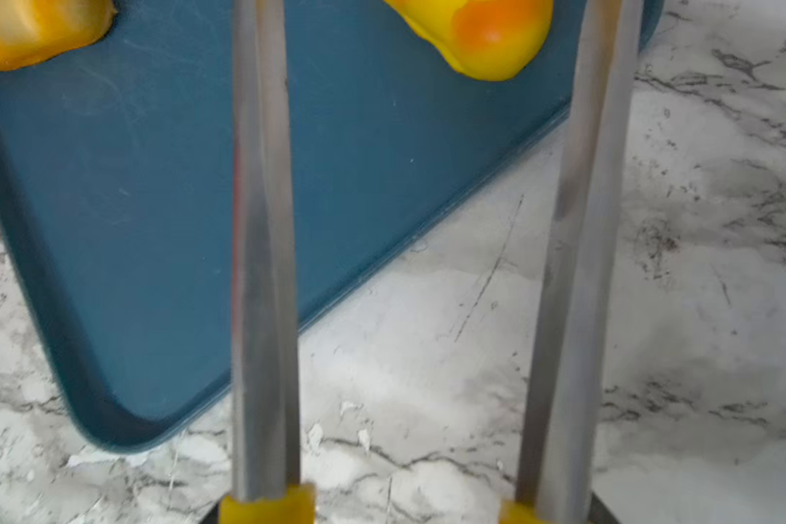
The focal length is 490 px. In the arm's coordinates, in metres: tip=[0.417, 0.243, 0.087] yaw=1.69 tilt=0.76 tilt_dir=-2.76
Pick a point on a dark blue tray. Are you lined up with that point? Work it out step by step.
Dark blue tray: pixel (100, 135)
Going straight down, the gripper lands at: (461, 467)
Gap right in the image ≈ -0.163 m
Gap up in the image ≈ 0.125 m
Image right, in the arm's axes = (cos(yaw), sin(yaw)) = (cos(1.69), sin(1.69)) = (-0.119, 0.993)
Image up, in the arm's axes = (-sin(yaw), cos(yaw)) = (-0.993, -0.119)
Move = gap right × image right + gap up × image up = -0.163 × (-0.119, 0.993) + 0.125 × (-0.993, -0.119) = (-0.105, -0.177) m
New position = tip + move = (0.417, 0.243) + (-0.105, -0.177) = (0.312, 0.066) m
Distance to move = √((-0.105)² + (-0.177)²) = 0.206 m
Lined up (within 0.02 m)? 0.206 ≥ 0.02, so no
